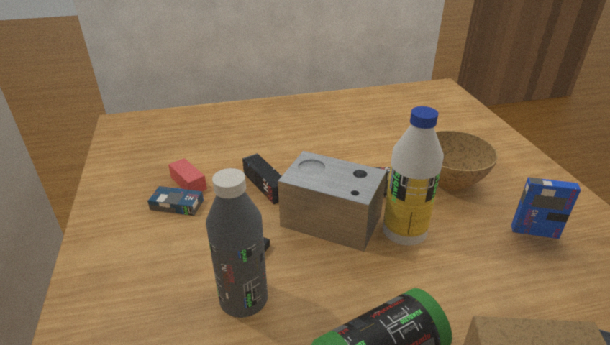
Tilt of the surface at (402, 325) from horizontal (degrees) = 17
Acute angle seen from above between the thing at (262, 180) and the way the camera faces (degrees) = 34
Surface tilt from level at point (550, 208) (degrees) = 90
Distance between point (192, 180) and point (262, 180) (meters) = 0.103
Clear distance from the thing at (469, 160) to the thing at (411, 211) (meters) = 0.055
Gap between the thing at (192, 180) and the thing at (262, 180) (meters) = 0.065
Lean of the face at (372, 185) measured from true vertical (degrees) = 90
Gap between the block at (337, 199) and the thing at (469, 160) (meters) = 0.086
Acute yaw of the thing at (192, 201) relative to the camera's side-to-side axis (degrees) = 11
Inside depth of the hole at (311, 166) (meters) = 0.003
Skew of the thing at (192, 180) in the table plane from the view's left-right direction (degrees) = 50
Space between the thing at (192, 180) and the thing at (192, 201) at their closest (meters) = 0.005
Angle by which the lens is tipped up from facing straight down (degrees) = 55
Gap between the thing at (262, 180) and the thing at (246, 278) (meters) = 0.140
